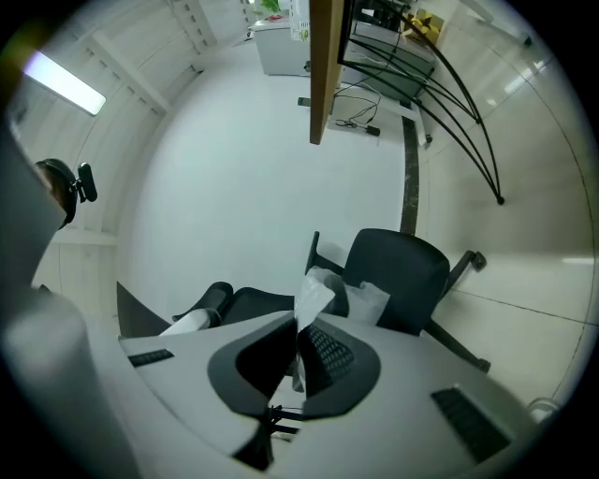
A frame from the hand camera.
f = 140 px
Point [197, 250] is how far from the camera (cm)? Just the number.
83.5

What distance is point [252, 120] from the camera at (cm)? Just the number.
88.0

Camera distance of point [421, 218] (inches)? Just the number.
28.1

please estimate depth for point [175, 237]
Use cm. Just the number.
85.2

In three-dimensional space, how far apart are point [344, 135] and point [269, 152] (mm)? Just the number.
543

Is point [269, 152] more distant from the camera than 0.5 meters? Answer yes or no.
Yes.

